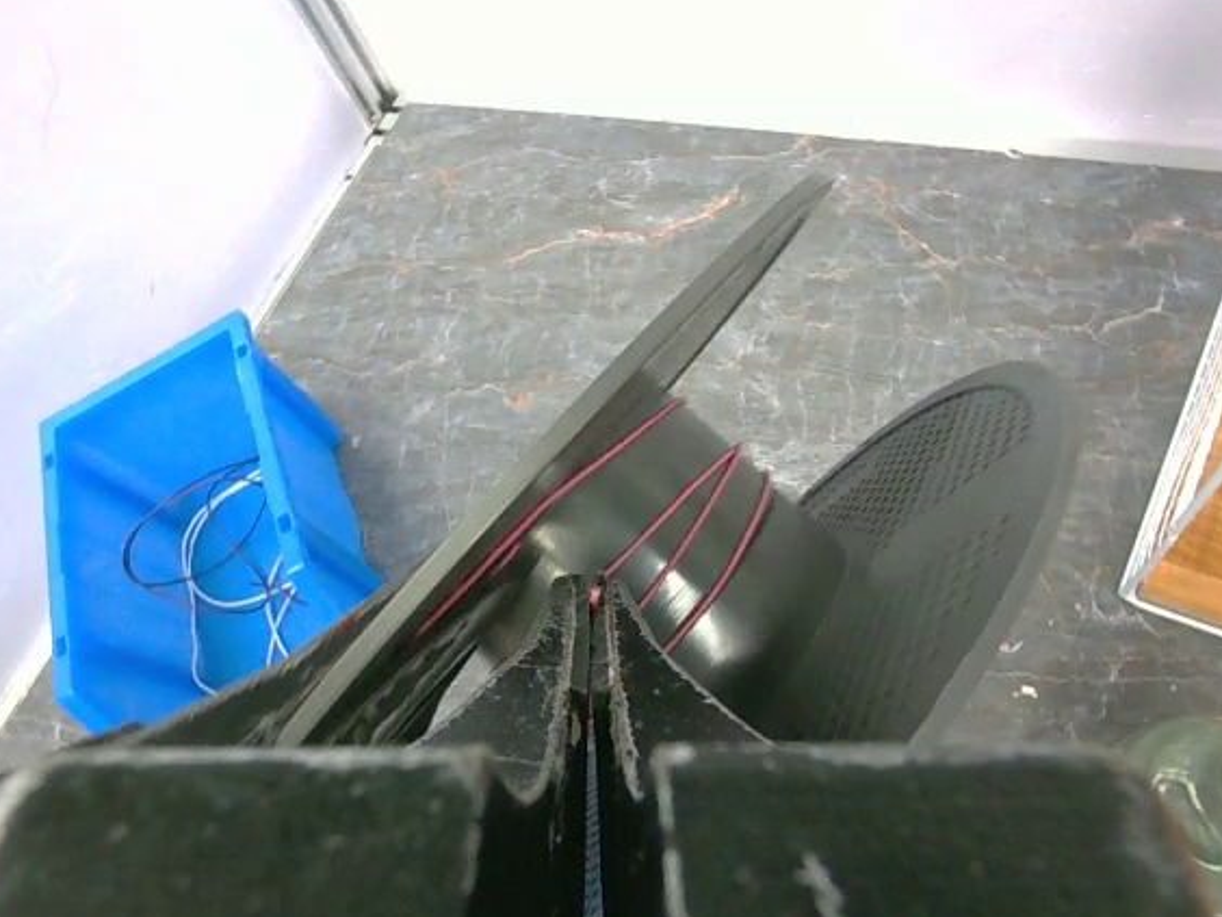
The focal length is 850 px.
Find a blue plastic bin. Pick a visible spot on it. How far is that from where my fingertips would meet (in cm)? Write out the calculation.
Where the fingertips would meet: at (590, 601), depth ~ 14.9 cm
Blue plastic bin: at (204, 408), depth ~ 56.6 cm
Forward = object depth - fingertip depth = 56.6 - 14.9 = 41.7 cm
Right of the fingertips ~ -26.5 cm
Down from the fingertips ~ -7.8 cm
Total distance = sqrt(forward**2 + right**2 + down**2) = sqrt(41.7**2 + (-26.5)**2 + (-7.8)**2) = 50.0 cm
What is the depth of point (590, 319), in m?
0.59
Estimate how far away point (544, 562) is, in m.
0.16
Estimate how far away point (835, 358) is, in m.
0.53
